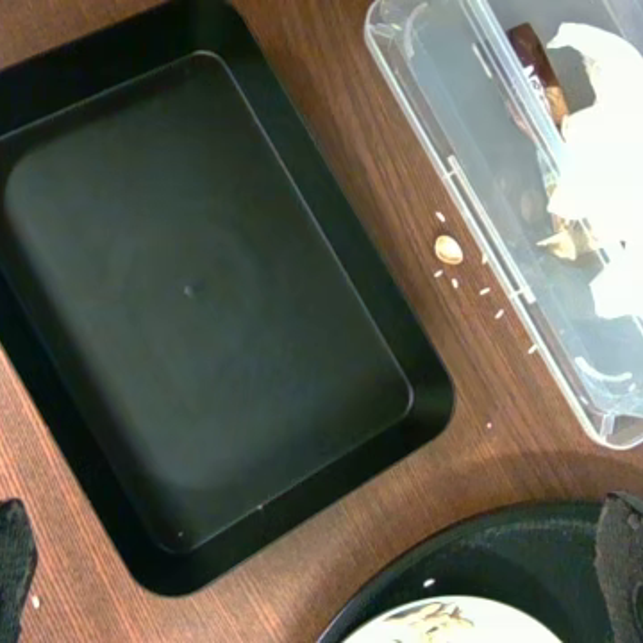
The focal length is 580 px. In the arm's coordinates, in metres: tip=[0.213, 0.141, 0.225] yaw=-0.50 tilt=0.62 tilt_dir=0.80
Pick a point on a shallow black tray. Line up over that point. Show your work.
Shallow black tray: pixel (193, 306)
Spot straight below the gripper: (240, 437)
Error right in the picture ≈ -0.029 m
Error up in the picture ≈ 0.073 m
Picture right, in the arm's axes = (cos(yaw), sin(yaw)) = (cos(-0.50), sin(-0.50)) = (0.878, -0.479)
Picture up, in the arm's axes = (-sin(yaw), cos(yaw)) = (0.479, 0.878)
Move = error right · picture right + error up · picture up = -0.029 · (0.878, -0.479) + 0.073 · (0.479, 0.878) = (0.010, 0.078) m
Target = tip + move = (0.213, 0.141) + (0.010, 0.078) = (0.223, 0.219) m
Length of the move = √(0.010² + 0.078²) = 0.079 m
Lined up before the move (within 0.02 m)? 0.079 ≥ 0.02, so no
